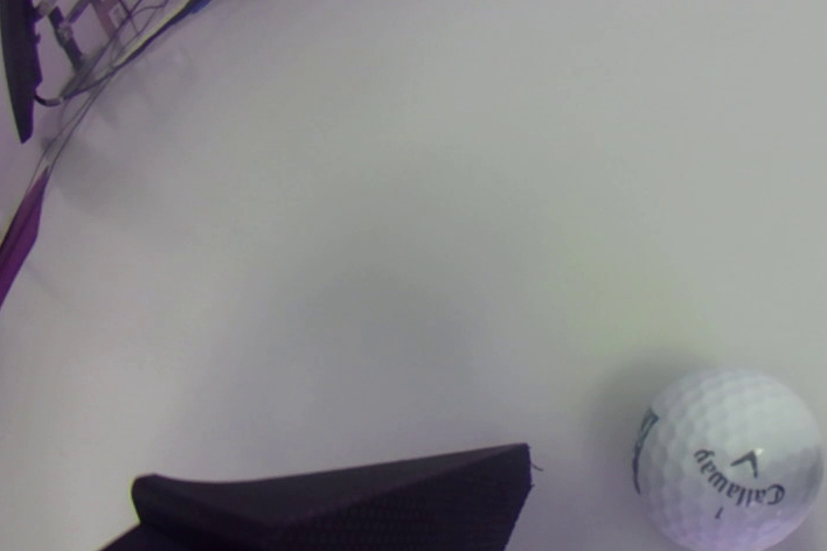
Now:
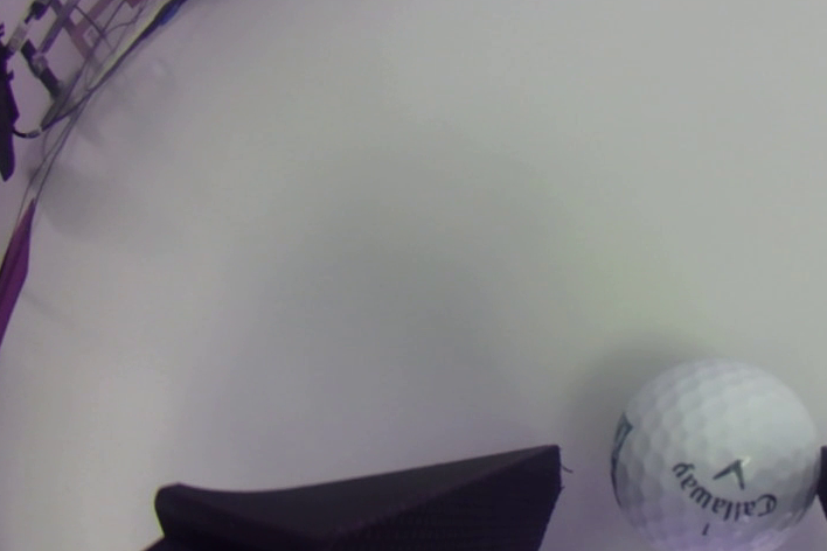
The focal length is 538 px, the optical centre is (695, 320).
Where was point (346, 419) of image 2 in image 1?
[354, 415]
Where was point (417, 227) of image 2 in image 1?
[434, 237]
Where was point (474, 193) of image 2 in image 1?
[491, 209]
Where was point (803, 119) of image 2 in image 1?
[802, 156]
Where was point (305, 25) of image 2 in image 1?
[325, 39]
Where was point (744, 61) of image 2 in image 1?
[748, 101]
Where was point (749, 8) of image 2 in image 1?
[754, 52]
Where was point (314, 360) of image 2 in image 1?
[324, 357]
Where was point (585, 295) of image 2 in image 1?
[595, 308]
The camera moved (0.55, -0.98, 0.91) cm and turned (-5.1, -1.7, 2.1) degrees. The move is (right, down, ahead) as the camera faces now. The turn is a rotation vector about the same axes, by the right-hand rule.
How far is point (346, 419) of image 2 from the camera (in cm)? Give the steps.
Match in image 1: (354, 415)
Lens distortion: too large to triangulate
Estimated depth ≈ 13.4 cm
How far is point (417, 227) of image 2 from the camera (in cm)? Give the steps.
Match in image 1: (434, 237)
Lens distortion: too large to triangulate
Estimated depth ≈ 16.1 cm
